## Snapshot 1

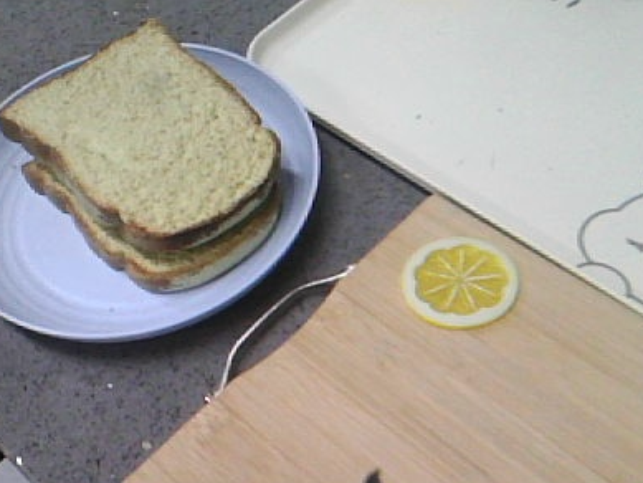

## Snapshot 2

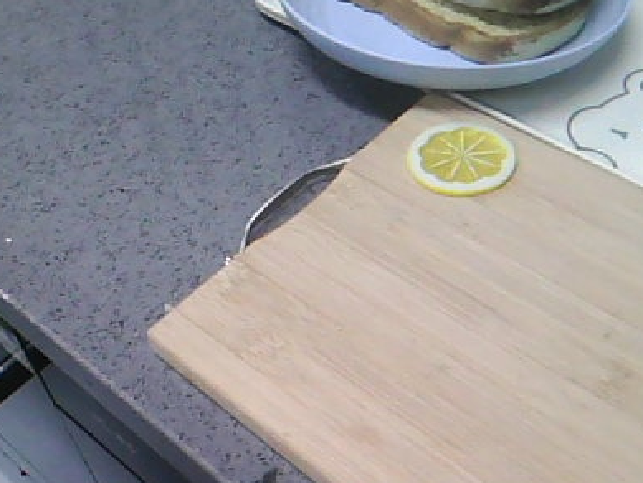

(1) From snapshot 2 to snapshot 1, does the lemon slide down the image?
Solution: Yes
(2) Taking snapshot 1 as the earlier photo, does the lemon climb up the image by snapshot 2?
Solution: Yes
